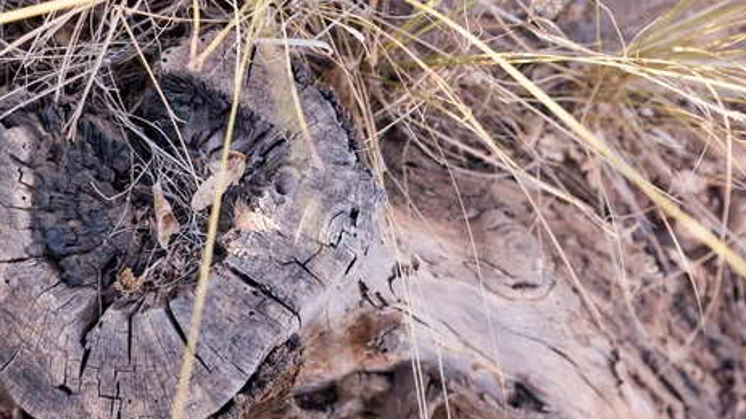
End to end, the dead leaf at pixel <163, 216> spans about three centimetres.
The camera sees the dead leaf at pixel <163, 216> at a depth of fifty-five centimetres.
